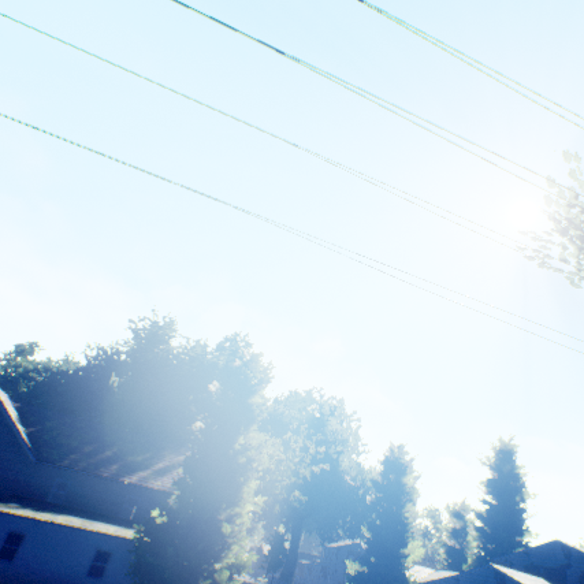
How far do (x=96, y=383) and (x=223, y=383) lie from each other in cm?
2907

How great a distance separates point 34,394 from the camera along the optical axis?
4994cm

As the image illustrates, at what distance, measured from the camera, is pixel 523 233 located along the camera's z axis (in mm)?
11156

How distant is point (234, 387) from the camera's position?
2928cm

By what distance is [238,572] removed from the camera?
25.0 m

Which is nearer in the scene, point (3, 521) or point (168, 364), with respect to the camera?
point (3, 521)

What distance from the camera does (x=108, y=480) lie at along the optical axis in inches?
1346

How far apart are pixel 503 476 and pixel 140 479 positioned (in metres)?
47.4

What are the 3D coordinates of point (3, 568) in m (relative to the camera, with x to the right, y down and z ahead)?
(-16.42, 16.10, 26.59)

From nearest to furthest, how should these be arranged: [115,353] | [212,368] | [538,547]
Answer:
[538,547] → [212,368] → [115,353]

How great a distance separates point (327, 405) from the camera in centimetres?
7211

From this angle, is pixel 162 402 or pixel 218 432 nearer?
pixel 218 432

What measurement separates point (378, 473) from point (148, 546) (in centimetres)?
2247

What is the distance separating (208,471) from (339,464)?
4867 centimetres

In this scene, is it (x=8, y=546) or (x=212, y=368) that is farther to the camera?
(x=212, y=368)

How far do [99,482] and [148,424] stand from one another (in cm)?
1022

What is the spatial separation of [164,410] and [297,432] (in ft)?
89.6

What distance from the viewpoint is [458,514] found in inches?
2489

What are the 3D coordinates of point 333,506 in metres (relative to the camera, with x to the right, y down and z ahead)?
(7.11, 36.04, 70.37)

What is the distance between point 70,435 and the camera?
37702 mm

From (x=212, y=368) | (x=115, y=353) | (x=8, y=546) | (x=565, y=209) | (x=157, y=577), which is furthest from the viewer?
(x=115, y=353)

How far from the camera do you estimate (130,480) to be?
34286 millimetres

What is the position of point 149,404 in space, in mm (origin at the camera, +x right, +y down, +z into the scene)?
(-14331, 11833, 46828)
